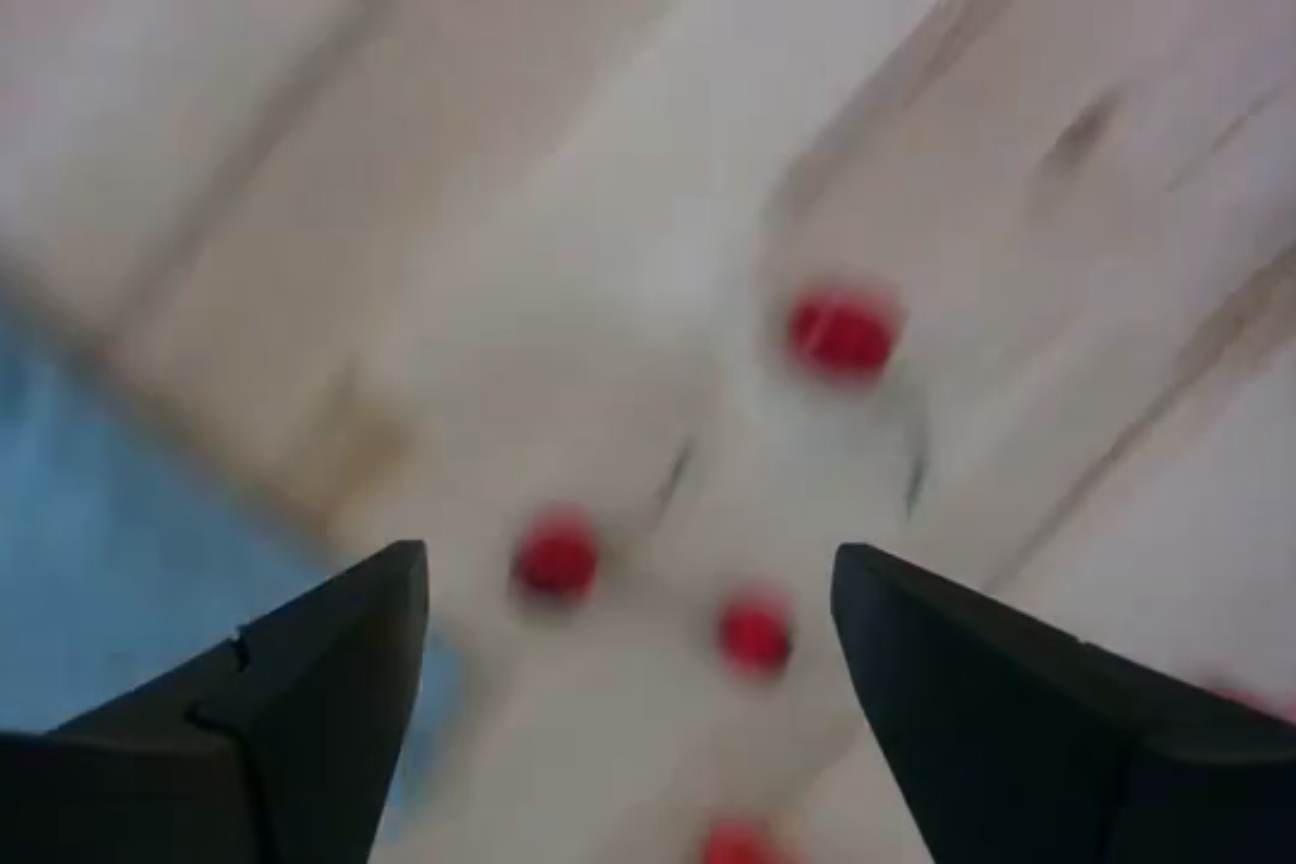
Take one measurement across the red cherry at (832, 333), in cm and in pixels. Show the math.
True size ≈ 2.4 cm
Opposite edges: (789, 327), (896, 342)
Size in pixels = √((896 − 789)² + (342 − 327)²) = 108 px
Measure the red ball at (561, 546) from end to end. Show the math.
True size ≈ 2.3 cm
Opposite edges: (545, 596), (574, 509)
Size in pixels = √((574 − 545)² + (596 − 509)²) = 92 px
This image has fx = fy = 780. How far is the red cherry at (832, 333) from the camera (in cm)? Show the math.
Distance = focal length × true size / size in pixels = 780 × 2.4 / 108 = 17.3 cm
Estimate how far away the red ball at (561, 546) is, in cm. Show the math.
Distance = focal length × true size / size in pixels = 780 × 2.3 / 92 = 19.5 cm
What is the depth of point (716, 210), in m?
0.18
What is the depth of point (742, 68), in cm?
17.8
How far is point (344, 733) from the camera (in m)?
0.08
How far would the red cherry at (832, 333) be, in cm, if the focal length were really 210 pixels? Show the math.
Distance = focal length × true size / size in pixels = 210 × 2.4 / 108 = 4.7 cm
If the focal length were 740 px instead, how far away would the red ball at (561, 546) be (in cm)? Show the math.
Distance = focal length × true size / size in pixels = 740 × 2.3 / 92 = 18.5 cm
